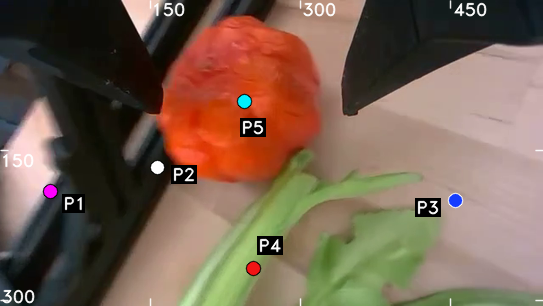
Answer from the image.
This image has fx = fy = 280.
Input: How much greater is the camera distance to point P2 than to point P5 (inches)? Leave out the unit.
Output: 1.9
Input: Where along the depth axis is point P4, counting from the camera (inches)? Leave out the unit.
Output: 4.5
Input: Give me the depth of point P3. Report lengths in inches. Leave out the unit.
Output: 4.7
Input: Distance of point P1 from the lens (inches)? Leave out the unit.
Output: 7.7
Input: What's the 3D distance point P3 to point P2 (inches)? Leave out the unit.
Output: 6.1
